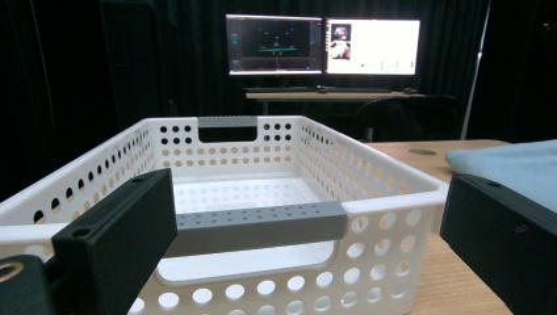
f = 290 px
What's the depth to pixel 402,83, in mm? 2173 mm
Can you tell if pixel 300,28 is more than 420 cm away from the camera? no
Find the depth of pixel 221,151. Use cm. 39.0 cm
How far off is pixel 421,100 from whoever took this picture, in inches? 37.0 in
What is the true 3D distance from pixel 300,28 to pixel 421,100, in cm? 111.9 cm
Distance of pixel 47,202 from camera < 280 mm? yes
